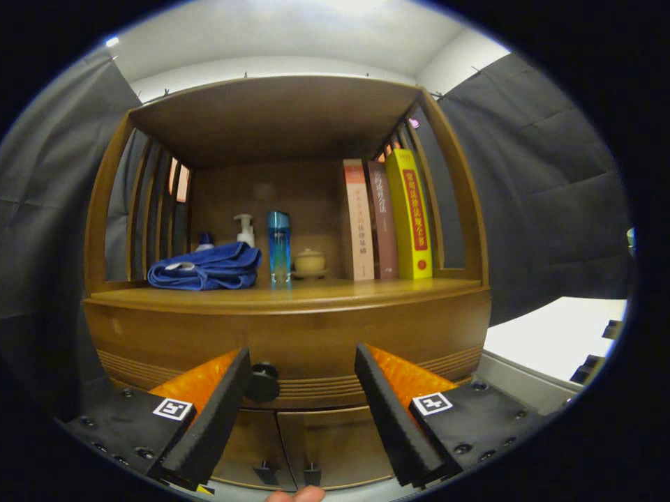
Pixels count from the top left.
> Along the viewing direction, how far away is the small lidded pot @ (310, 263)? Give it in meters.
It's roughly 0.522 meters from the lens.
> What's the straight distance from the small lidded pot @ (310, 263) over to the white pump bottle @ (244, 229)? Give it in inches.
Roughly 7.9 inches.
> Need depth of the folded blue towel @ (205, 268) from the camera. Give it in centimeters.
Maybe 32.4 centimeters.
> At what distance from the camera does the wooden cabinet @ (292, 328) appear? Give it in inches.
Its depth is about 9.0 inches.
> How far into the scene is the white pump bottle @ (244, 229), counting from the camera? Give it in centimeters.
Roughly 55.0 centimeters from the viewpoint.
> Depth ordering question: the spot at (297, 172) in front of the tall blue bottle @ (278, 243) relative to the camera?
Nope
